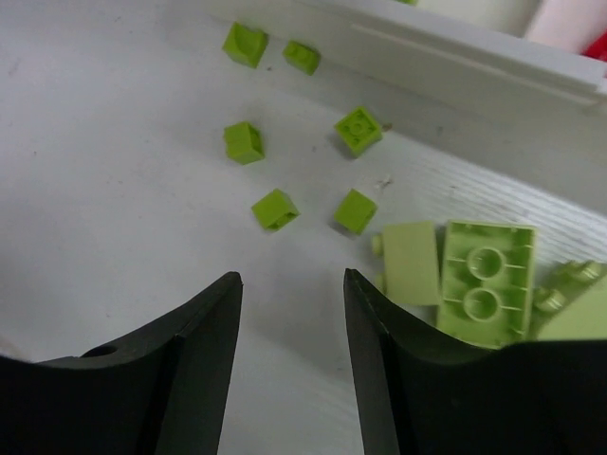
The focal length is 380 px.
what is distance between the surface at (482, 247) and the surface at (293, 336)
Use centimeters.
It comes to 9.5 centimeters.
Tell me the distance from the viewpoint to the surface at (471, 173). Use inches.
That's 6.5 inches.
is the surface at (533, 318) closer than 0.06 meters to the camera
No.
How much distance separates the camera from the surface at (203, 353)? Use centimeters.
Maybe 9.4 centimeters.
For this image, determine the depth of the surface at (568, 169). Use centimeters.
Approximately 15.5 centimeters.
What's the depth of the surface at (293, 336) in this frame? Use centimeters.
I'd estimate 18.2 centimeters.
